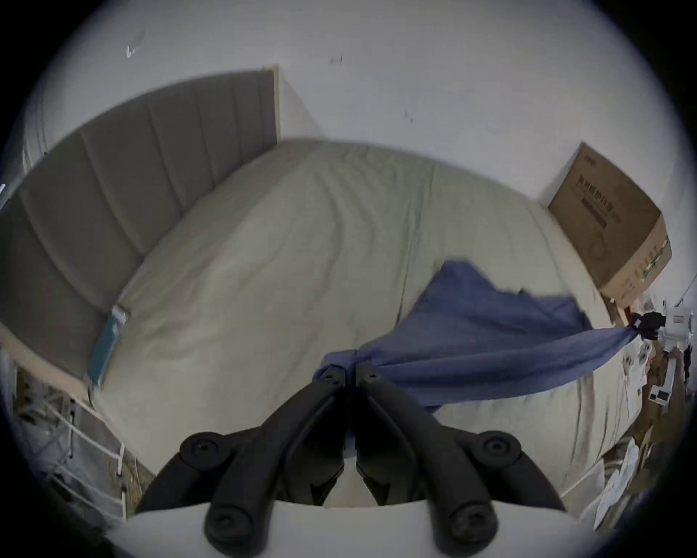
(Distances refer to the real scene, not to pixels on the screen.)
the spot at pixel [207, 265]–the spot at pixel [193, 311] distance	10 cm.
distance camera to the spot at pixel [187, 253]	33 cm.
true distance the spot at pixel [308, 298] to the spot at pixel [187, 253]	28 cm.
